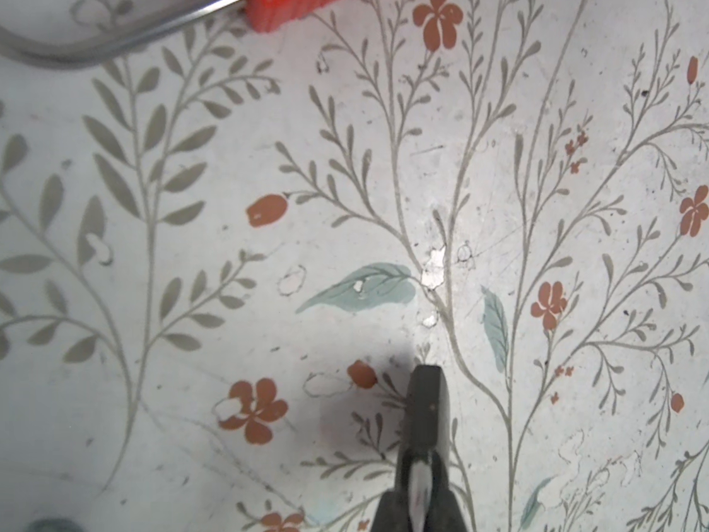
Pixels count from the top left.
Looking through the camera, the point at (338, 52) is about 4.0 inches away.
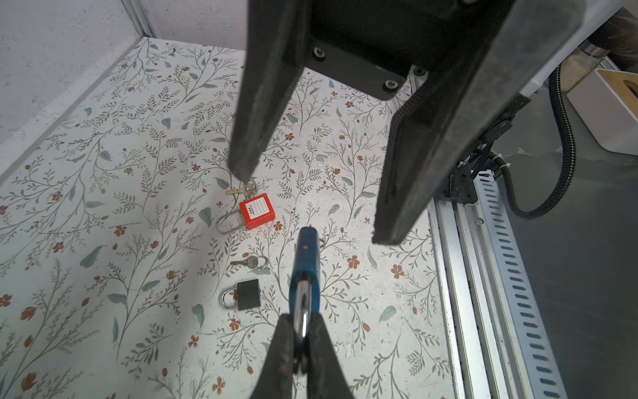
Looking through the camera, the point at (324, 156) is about 16.5 inches away.
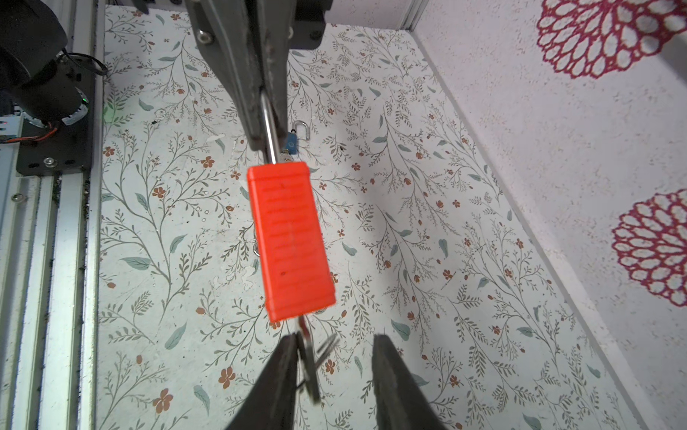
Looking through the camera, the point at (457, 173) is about 21.2 inches away.
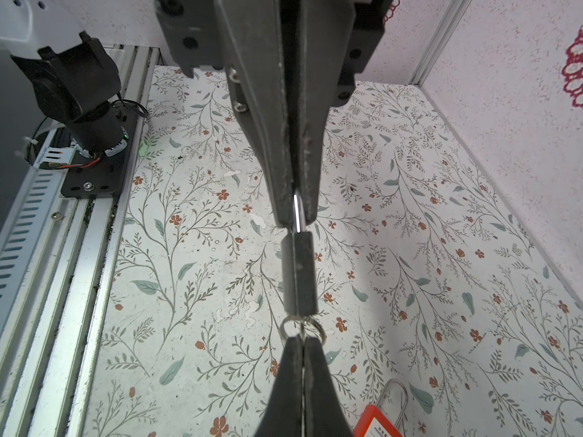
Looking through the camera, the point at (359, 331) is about 12.7 inches away.
